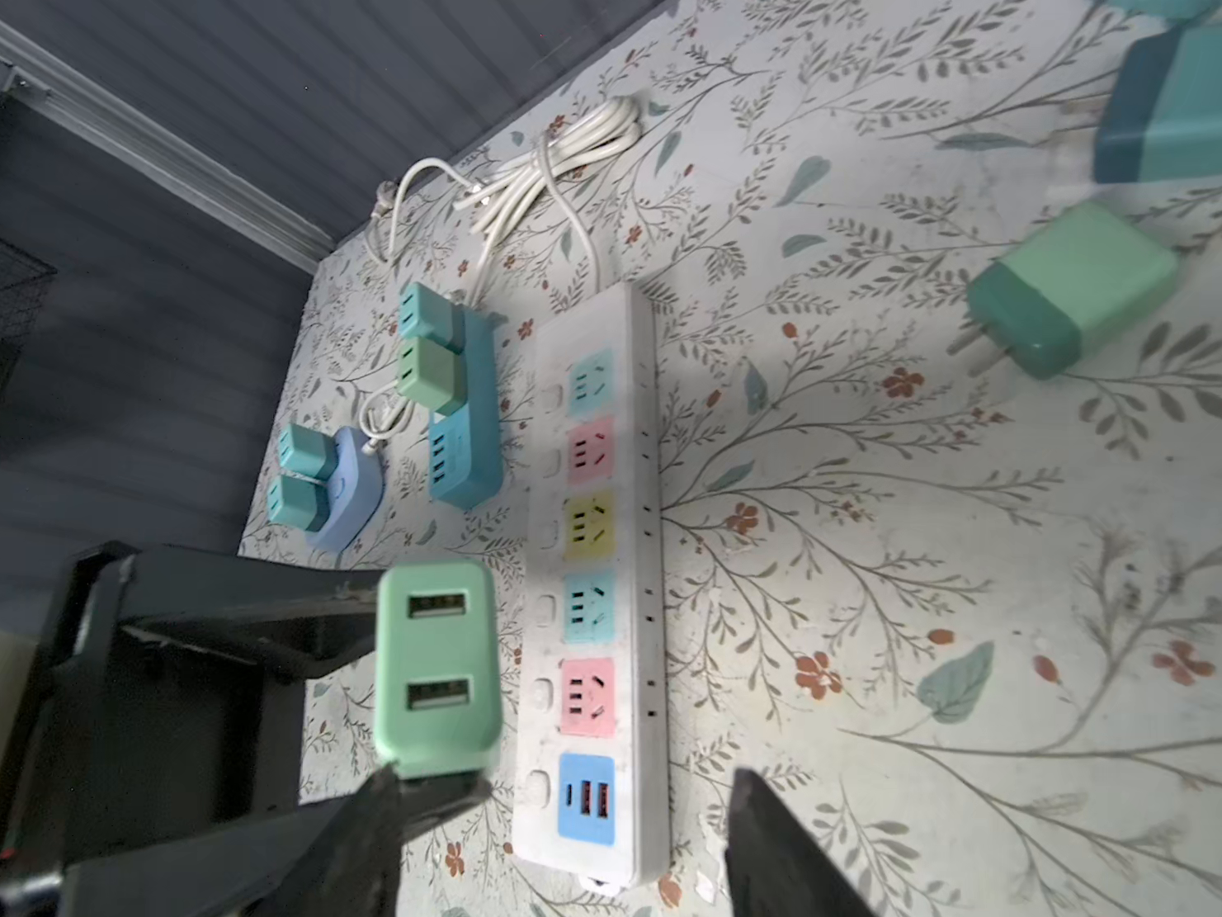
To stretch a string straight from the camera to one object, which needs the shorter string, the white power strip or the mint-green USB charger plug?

the mint-green USB charger plug

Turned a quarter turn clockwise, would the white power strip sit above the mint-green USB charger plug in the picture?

no

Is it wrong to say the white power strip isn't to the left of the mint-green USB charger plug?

no

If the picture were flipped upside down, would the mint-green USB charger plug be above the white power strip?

yes

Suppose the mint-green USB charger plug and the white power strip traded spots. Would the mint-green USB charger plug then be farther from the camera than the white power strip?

yes

